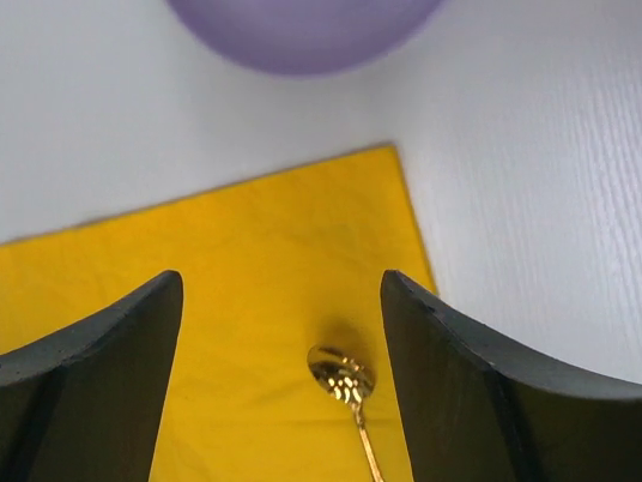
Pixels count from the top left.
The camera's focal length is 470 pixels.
Question: How big is the sideways gap from the hand to the gold spoon, and which way? Round it.
Answer: 4 cm right.

Question: What's the distance to the gold spoon from the camera position? Round it.
Answer: 32 cm.

